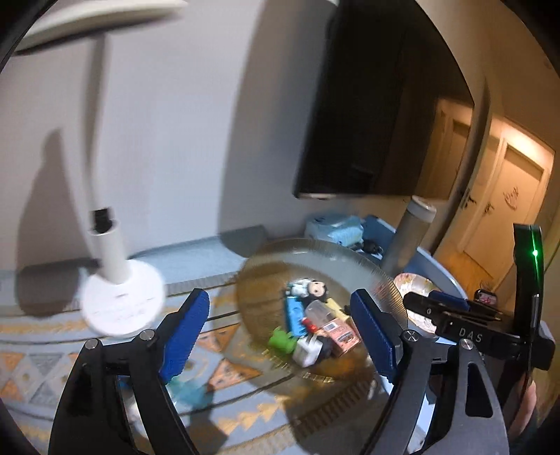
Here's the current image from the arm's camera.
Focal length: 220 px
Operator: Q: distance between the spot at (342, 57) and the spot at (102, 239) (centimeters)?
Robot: around 45.1 centimeters
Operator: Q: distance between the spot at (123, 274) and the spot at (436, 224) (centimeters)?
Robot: around 153.6 centimeters
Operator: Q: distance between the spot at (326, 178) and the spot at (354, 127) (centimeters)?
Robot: around 10.6 centimeters
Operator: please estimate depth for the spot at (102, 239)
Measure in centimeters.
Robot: around 23.3 centimeters
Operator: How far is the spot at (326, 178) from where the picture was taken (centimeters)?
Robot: around 35.4 centimeters
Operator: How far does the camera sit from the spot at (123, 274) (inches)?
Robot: around 11.0 inches
